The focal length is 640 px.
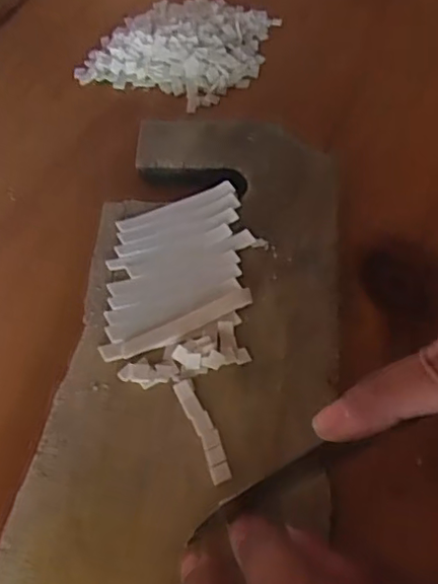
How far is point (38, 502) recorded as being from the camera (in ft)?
0.668

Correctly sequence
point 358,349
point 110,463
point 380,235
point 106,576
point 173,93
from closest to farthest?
point 106,576
point 110,463
point 358,349
point 380,235
point 173,93

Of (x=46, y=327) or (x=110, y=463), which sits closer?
(x=110, y=463)

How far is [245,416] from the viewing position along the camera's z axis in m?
0.218

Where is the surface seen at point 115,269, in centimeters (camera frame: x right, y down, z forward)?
(-4.1, -0.9, 25.2)

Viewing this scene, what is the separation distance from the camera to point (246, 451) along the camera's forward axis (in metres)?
0.210

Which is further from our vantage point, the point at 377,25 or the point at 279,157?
the point at 377,25

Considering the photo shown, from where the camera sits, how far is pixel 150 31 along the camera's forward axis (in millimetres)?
333

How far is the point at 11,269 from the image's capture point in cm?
27.3

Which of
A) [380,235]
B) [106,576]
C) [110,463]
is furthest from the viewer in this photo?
[380,235]

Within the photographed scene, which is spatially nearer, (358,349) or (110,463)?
(110,463)

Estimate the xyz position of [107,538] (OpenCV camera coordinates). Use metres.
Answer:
(-0.035, 0.077, 0.196)

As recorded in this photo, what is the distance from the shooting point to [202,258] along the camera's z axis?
0.254 m

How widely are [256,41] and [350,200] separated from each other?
12.5cm

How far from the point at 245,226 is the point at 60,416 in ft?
0.338

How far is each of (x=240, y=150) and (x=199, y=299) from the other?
7.9 centimetres

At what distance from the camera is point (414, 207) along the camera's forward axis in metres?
0.279

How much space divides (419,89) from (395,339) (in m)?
0.157

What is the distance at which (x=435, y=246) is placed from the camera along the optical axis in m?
0.269

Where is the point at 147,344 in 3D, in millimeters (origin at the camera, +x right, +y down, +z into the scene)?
(-26, 19, 233)

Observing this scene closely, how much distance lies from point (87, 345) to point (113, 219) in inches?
2.28

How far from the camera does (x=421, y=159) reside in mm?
297

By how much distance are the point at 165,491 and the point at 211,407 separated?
0.107 feet
